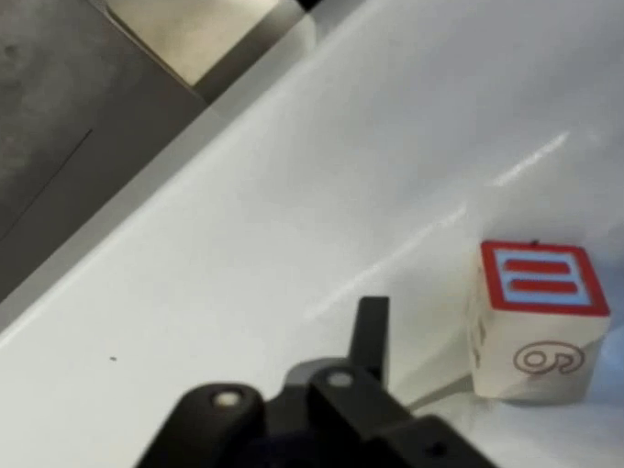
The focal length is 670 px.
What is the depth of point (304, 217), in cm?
17.6
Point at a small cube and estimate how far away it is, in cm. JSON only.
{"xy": [539, 313], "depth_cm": 15.7}
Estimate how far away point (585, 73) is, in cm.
15.4
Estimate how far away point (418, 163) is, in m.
0.17
